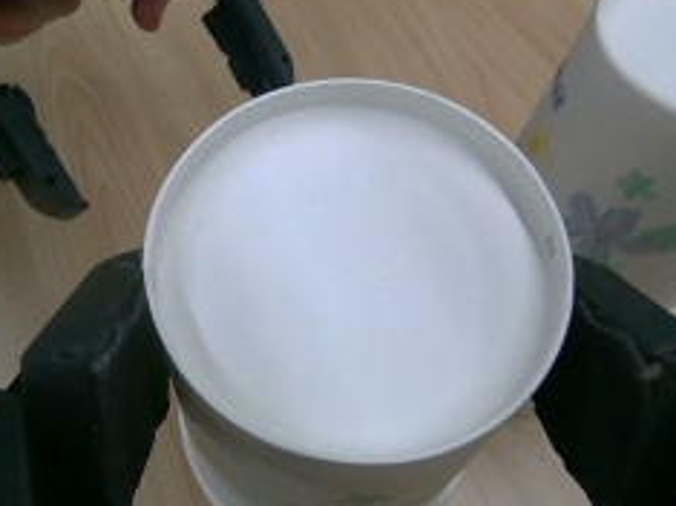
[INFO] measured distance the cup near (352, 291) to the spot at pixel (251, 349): 1.6 centimeters.
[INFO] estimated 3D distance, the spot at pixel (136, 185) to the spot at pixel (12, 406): 28.3 centimeters.
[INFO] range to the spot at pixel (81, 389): 6.6 centimeters.
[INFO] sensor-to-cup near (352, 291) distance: 8.7 centimeters.
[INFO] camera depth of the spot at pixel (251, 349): 8.3 centimeters.
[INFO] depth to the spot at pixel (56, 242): 31.6 centimeters.
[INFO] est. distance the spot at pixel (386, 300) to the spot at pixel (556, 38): 34.8 centimeters.
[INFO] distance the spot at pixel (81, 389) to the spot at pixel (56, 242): 27.8 centimeters.
